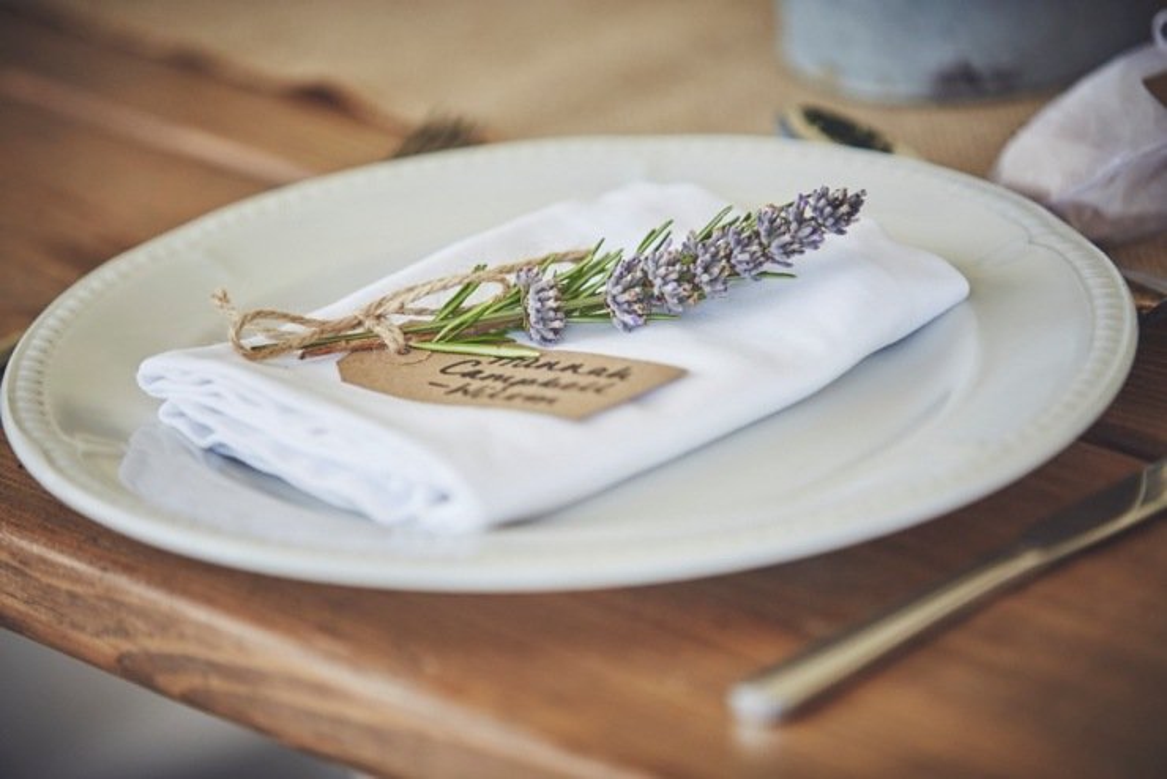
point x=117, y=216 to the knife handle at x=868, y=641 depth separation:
11.4 inches
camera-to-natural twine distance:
20.6 inches
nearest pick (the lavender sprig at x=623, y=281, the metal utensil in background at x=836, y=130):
The lavender sprig
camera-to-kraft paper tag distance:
19.4 inches
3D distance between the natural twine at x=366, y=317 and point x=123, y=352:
2.9 inches
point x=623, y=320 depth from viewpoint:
20.0 inches
